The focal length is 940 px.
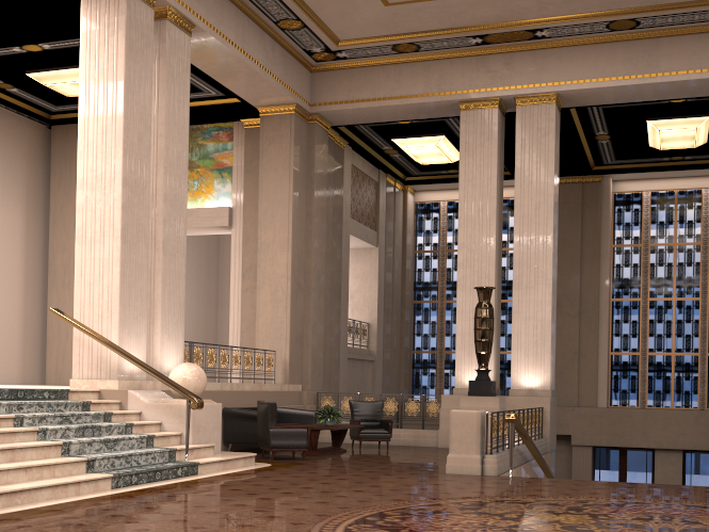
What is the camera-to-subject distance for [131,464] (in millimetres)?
9967

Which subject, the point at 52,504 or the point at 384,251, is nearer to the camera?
the point at 52,504

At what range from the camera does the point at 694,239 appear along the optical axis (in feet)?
76.0

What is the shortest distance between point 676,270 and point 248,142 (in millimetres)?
11065

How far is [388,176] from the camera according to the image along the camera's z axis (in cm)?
2378

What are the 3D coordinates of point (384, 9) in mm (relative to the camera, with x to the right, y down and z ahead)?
(485, -4197, 16128)

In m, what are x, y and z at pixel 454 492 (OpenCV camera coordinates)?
(1.04, 2.34, 9.56)

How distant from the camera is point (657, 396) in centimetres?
2293

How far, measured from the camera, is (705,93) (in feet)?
56.1

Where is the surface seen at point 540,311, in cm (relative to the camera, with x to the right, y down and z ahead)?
(330, 83, 1682)

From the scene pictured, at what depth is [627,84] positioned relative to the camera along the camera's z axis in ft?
54.8

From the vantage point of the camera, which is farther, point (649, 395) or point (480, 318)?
point (649, 395)

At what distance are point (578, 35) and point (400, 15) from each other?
3.16 metres

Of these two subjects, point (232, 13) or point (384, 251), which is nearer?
point (232, 13)

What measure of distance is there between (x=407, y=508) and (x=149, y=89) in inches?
293

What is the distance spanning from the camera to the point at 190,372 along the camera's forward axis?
1194cm

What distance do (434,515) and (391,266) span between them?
53.6 ft

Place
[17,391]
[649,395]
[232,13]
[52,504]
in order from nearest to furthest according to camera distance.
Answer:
[52,504]
[17,391]
[232,13]
[649,395]

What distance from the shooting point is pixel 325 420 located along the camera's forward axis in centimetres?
1458

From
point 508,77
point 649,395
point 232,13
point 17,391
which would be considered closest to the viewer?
point 17,391

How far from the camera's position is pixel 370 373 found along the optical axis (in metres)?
22.5

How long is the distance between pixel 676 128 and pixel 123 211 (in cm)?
1179

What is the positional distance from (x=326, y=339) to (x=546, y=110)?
6177 mm
